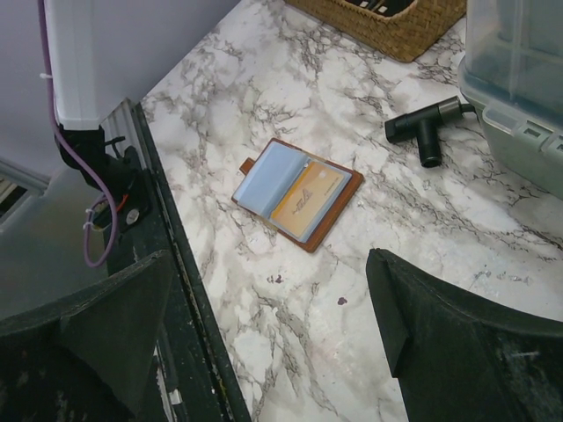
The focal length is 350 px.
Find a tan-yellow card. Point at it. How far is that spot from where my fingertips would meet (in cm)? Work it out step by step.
Where the fingertips would meet: at (270, 258), depth ≈ 14.9 cm
Tan-yellow card: at (313, 188), depth ≈ 39.7 cm
Ahead = object depth - fingertip depth = 39.7 - 14.9 = 24.8 cm
Right of the fingertips ≈ 3.9 cm
Down from the fingertips ≈ -4.8 cm
Total distance = √(ahead² + right² + down²) = √(24.8² + 3.9² + (-4.8)²) = 25.6 cm
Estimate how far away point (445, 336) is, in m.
0.082
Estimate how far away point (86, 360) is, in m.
0.086
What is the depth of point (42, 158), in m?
0.809
